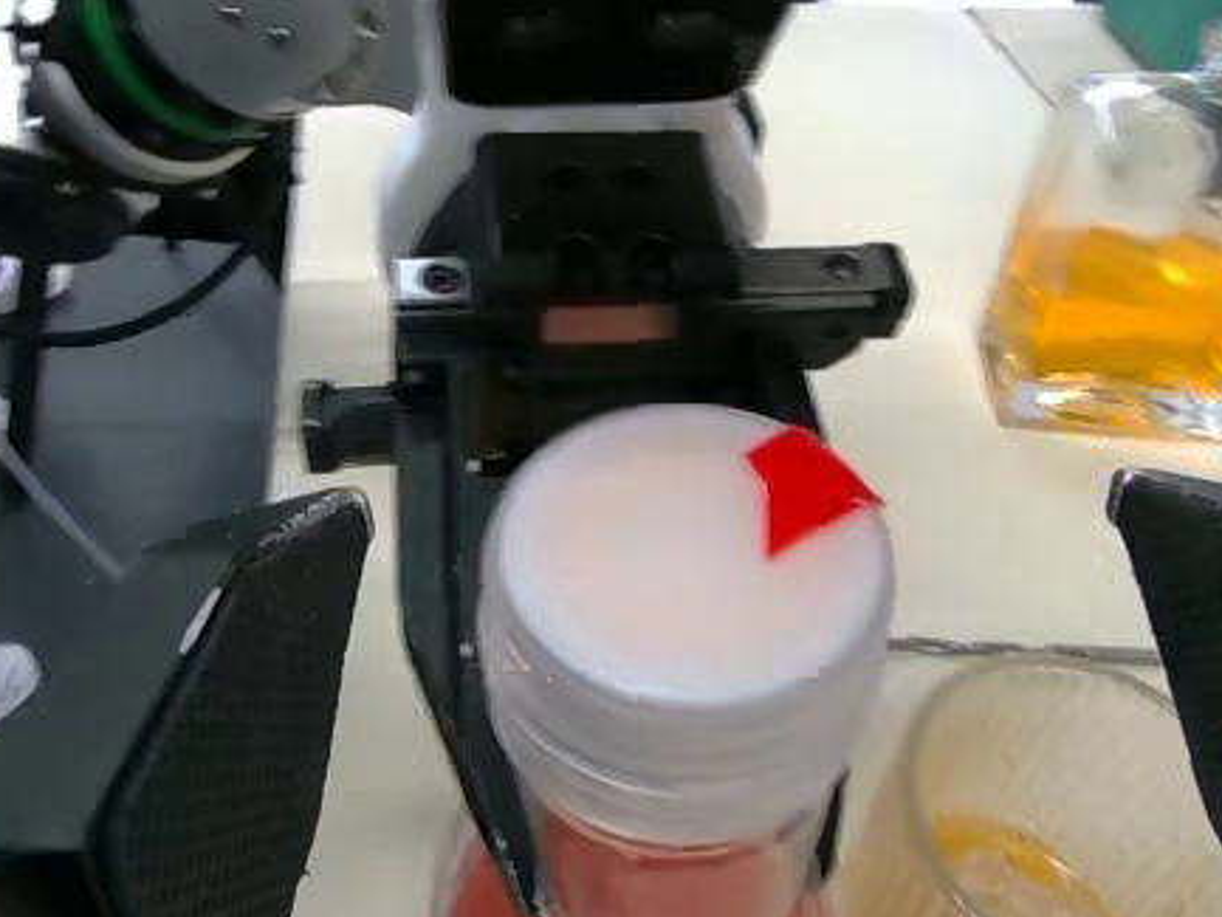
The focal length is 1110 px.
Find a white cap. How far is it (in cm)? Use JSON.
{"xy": [684, 675], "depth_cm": 8.5}
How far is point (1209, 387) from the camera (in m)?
0.403
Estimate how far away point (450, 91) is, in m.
0.149
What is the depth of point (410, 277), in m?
0.148
